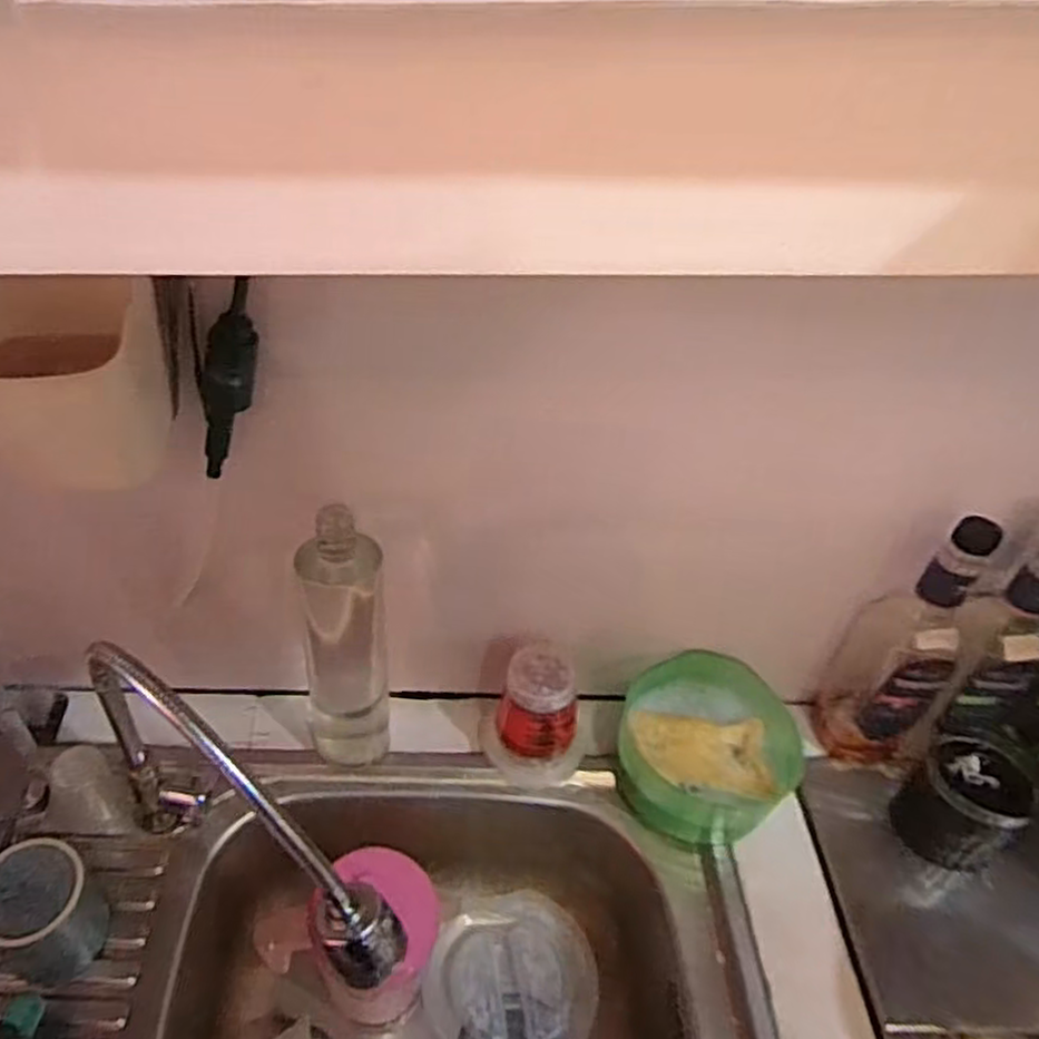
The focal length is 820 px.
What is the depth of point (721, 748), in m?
0.724
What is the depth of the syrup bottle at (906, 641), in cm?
70.8
